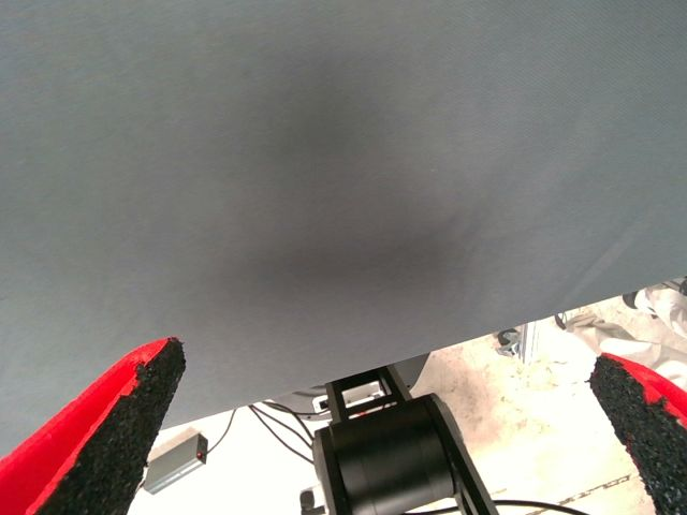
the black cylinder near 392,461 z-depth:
46.9 cm
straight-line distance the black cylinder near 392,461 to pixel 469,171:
38.7 cm
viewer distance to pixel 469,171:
18.8 cm
